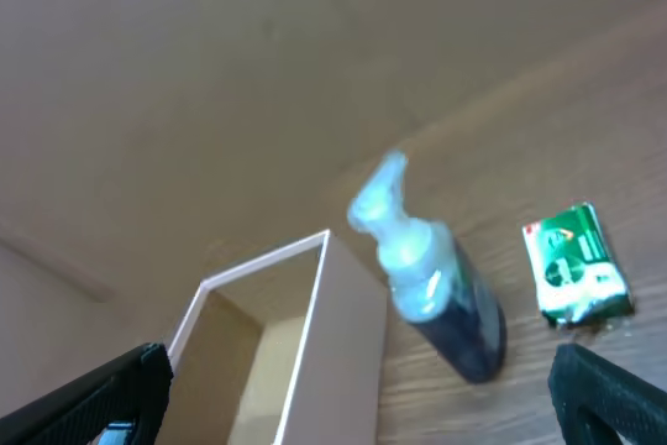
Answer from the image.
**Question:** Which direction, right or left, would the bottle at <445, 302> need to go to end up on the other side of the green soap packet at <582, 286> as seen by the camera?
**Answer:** right

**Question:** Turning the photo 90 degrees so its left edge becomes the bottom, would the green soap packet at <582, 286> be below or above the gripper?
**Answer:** above

